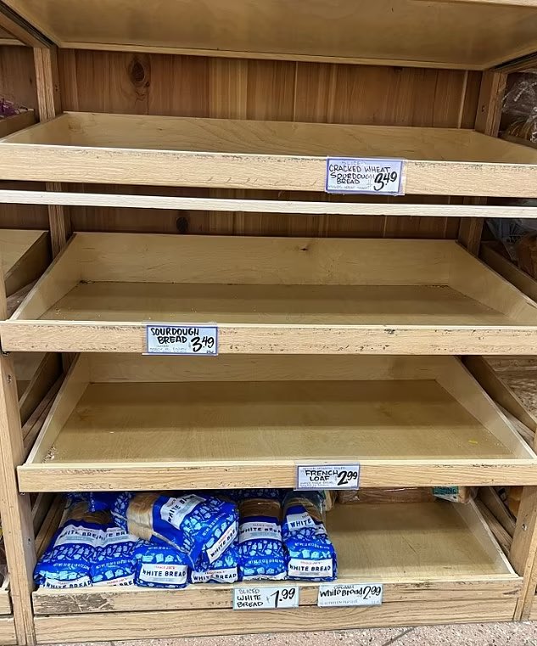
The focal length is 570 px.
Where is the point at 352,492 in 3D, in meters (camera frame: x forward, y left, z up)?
(1.68, -0.25, -0.50)

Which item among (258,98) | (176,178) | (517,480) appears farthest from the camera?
(258,98)

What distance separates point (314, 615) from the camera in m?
1.38

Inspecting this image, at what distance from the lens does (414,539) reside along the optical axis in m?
1.55

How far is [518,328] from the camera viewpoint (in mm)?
1209

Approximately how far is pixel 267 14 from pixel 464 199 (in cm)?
80

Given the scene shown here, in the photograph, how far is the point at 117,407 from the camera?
1.53m

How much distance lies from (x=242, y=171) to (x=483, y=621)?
1.25 metres

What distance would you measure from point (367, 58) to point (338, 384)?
2.97ft

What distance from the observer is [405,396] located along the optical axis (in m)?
1.66

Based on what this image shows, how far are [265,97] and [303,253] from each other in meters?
0.43

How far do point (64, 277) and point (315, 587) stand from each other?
969 mm

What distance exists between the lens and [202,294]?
4.88ft

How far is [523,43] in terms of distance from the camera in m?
1.32

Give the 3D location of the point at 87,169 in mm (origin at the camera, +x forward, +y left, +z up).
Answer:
(1018, 322, 274)

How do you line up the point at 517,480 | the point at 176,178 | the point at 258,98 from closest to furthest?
1. the point at 176,178
2. the point at 517,480
3. the point at 258,98

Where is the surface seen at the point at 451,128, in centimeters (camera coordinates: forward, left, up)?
(161, -52, 55)

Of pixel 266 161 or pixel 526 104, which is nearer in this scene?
pixel 266 161

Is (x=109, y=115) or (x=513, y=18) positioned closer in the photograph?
(x=513, y=18)

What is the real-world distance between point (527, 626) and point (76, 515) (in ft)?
3.84

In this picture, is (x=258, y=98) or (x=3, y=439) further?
(x=258, y=98)

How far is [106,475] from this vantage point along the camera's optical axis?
3.98ft

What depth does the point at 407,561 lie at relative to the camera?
1.47 metres
